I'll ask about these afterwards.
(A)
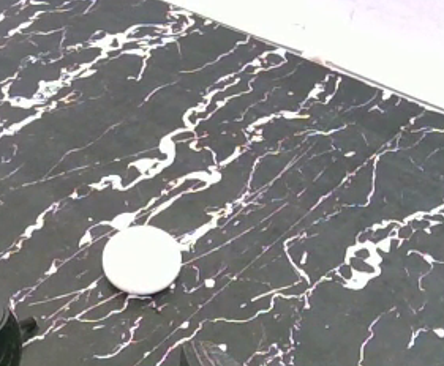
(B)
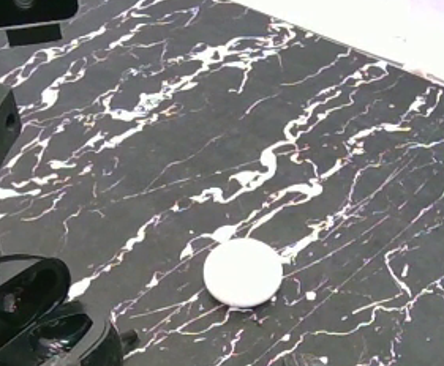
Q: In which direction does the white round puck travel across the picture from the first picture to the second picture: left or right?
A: right
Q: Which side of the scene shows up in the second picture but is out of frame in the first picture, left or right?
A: left
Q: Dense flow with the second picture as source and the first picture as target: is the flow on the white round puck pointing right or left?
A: left
